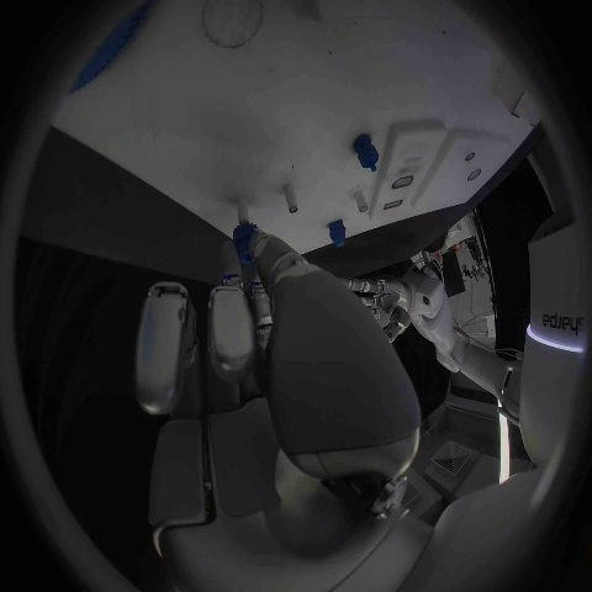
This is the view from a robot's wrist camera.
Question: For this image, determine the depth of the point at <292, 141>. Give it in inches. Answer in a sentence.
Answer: The depth is 3.5 in.

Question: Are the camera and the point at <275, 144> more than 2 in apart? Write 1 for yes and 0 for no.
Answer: 1

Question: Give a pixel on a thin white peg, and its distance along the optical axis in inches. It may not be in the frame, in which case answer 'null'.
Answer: <291, 196>, 4.9 in

